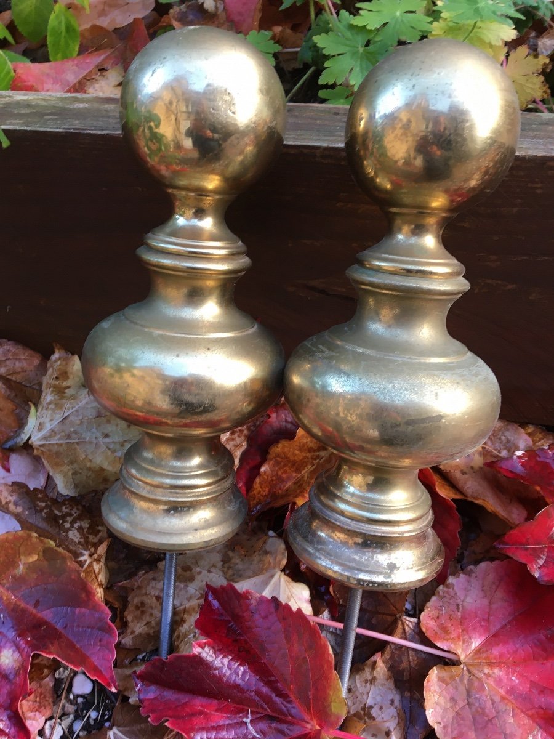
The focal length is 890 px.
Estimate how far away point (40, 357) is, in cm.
52.4
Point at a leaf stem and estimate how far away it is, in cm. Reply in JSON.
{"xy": [388, 639], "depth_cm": 42.9}
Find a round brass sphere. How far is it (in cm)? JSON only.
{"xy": [432, 125], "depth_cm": 33.0}
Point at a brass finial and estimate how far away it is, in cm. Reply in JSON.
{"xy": [403, 316], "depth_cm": 35.5}
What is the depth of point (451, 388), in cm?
34.4
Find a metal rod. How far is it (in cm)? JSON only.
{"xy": [348, 636], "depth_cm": 40.2}
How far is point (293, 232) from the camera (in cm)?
44.8
